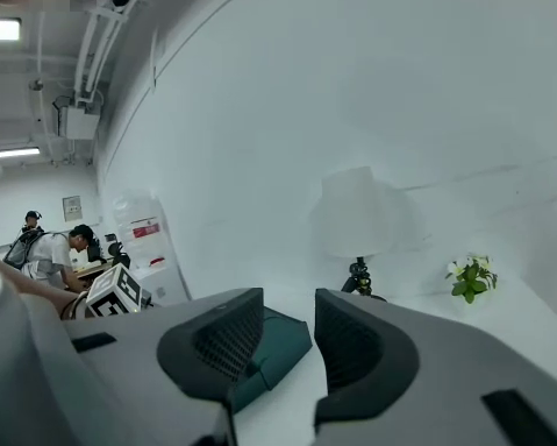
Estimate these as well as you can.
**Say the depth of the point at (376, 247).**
315 millimeters

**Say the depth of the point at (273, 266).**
671 millimeters

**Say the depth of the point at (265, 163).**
584 millimeters

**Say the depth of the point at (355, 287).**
407 millimeters

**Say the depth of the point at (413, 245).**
391 millimeters

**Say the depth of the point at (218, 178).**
731 millimeters

